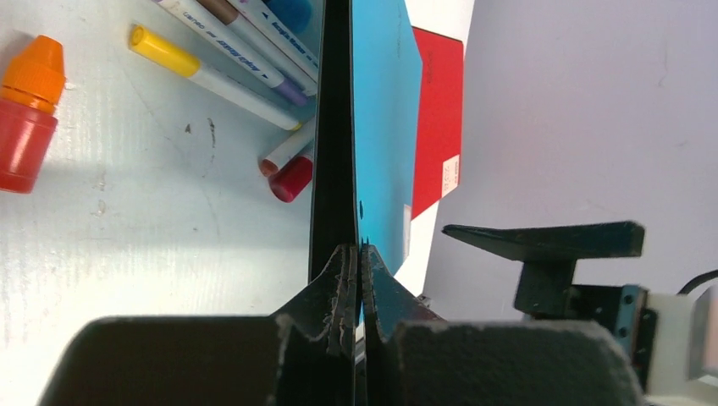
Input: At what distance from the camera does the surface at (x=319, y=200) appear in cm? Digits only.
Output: 14.0
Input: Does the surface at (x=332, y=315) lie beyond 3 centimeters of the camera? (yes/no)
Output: Yes
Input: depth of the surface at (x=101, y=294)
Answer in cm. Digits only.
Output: 17.5
